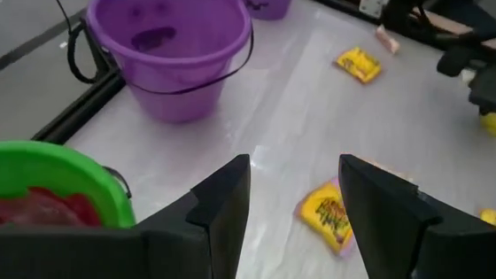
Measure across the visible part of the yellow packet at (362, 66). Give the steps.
Real size ≈ 7.4 cm
Edges: (344, 53), (376, 76)
Size in the image = √((376 − 344)² + (76 − 53)²) = 39 px
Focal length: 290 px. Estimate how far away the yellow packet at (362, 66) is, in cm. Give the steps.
Distance from the camera = focal length × real size / size in the image = 290 × 7.4 / 39 = 55.0 cm
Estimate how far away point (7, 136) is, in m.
1.153
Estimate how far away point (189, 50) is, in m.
0.406
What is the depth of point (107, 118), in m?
0.365
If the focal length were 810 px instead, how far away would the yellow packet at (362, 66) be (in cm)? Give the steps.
Distance from the camera = focal length × real size / size in the image = 810 × 7.4 / 39 = 153.7 cm
